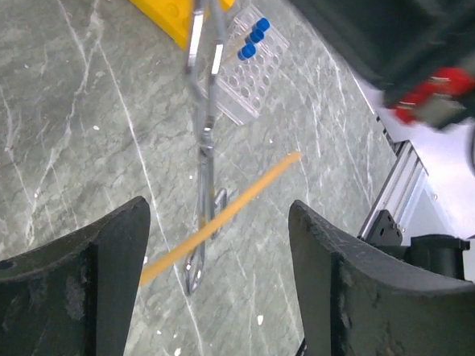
Prompt: How far is it, along the gripper's heading, from the fingertips to the tan rubber hose at column 222, row 215?
Response: Close to 122 millimeters.

